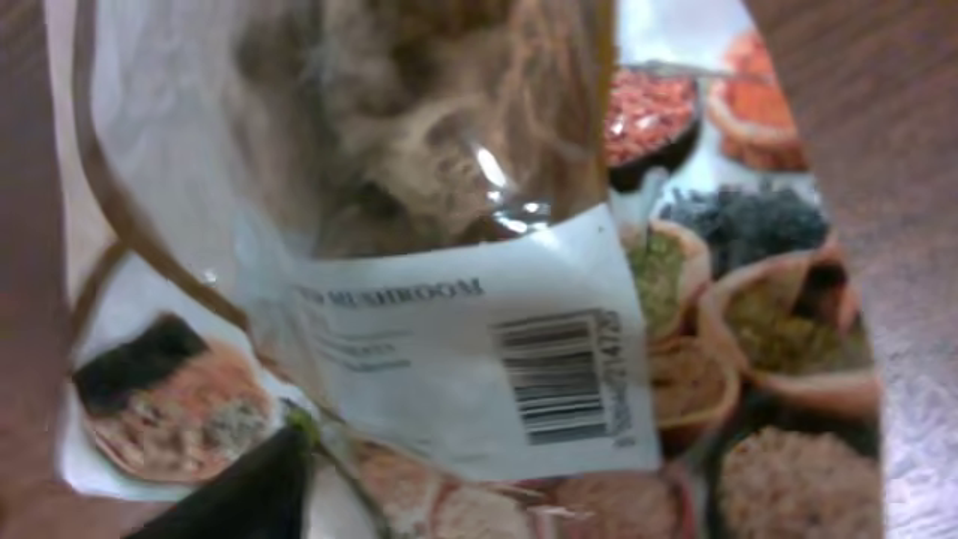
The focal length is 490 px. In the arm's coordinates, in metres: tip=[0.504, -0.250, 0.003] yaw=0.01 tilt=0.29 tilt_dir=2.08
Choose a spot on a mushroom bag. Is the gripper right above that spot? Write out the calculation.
Mushroom bag: at (449, 345)
Going straight down, the gripper lands at: (473, 446)
Error right in the image ≈ 0.001 m
Error up in the image ≈ 0.031 m
Image right, in the arm's axes = (cos(yaw), sin(yaw)) = (cos(0.01), sin(0.01)) = (1.000, 0.010)
Image up, in the arm's axes = (-sin(yaw), cos(yaw)) = (-0.010, 1.000)
Move = error right × image right + error up × image up = 0.001 × (1.000, 0.010) + 0.031 × (-0.010, 1.000) = (0.001, 0.031) m
Goal = tip + move = (0.504, -0.250) + (0.001, 0.031) = (0.505, -0.219) m
Length of the move = √(0.001² + 0.031²) = 0.031 m
Lined up (within 0.02 m)? 0.031 ≥ 0.02, so no
